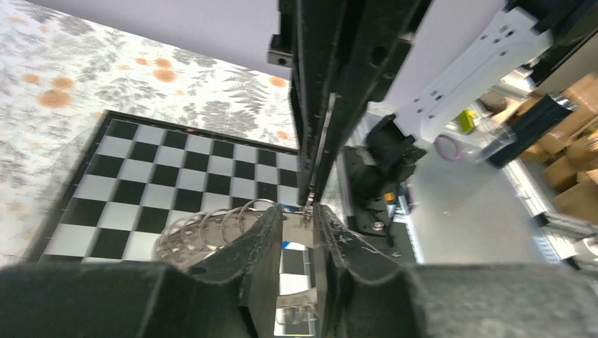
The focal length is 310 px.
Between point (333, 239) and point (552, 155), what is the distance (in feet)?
12.423

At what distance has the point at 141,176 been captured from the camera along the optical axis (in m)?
0.405

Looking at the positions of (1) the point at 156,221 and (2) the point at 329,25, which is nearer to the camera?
(2) the point at 329,25

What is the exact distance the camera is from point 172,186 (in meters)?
0.410

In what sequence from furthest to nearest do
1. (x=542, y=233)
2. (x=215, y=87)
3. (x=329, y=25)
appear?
(x=542, y=233) > (x=215, y=87) > (x=329, y=25)

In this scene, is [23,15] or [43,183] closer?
[43,183]

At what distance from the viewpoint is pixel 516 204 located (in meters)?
0.720

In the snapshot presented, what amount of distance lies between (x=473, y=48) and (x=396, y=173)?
19.7cm

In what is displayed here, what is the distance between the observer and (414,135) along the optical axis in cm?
43.8

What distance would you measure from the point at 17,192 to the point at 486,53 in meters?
0.594

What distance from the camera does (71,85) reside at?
1.610ft

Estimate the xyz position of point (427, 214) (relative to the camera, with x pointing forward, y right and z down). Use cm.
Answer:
(58.7, 24.7, 8.7)

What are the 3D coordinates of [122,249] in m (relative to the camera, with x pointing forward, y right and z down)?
(0.338, -0.195, 0.089)

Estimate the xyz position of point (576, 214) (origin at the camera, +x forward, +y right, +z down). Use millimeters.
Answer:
(2400, 2212, 365)

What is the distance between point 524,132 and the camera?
0.727 m

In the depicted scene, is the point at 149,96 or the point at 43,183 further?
the point at 149,96

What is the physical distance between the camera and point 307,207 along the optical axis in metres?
0.160

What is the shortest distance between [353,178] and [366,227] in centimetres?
9.7

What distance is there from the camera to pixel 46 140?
1.359 feet

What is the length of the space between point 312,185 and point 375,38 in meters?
0.073

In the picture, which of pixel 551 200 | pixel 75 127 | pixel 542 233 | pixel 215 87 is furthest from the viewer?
pixel 551 200

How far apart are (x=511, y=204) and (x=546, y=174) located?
2.830 metres

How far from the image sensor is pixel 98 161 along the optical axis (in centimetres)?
39.9
